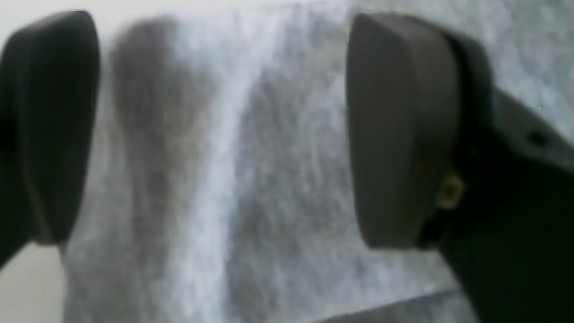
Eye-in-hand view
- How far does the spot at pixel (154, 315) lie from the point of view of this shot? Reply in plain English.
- From the viewpoint of this photo, the spot at pixel (154, 315) is 0.125m away.
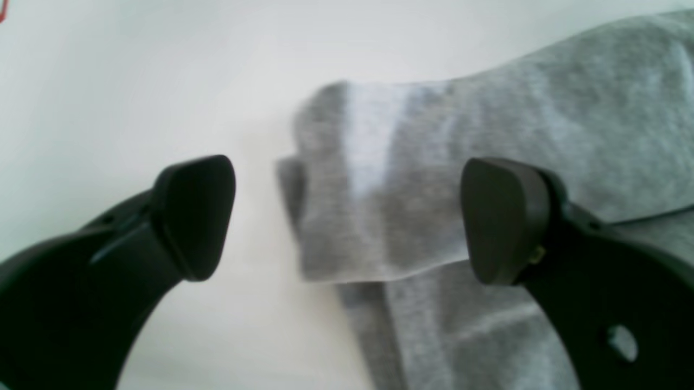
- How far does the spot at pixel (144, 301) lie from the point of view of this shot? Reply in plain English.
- From the viewpoint of this photo, the spot at pixel (144, 301) is 0.064m away.
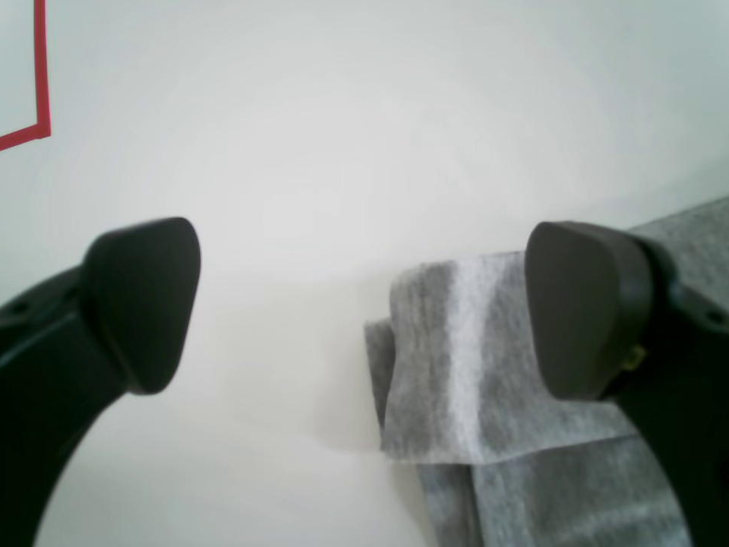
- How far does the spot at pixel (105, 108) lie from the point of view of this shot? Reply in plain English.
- From the viewpoint of this photo, the spot at pixel (105, 108) is 0.244m away.
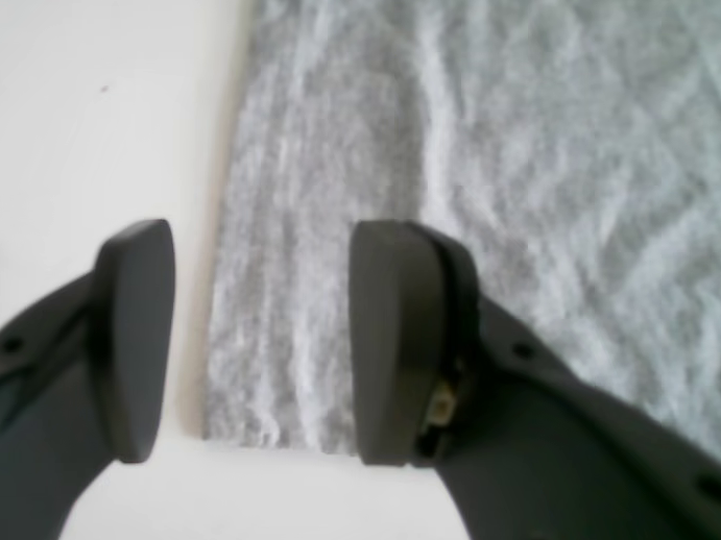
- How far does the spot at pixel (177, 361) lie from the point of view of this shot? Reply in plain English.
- From the viewpoint of this photo, the spot at pixel (177, 361) is 0.177m away.
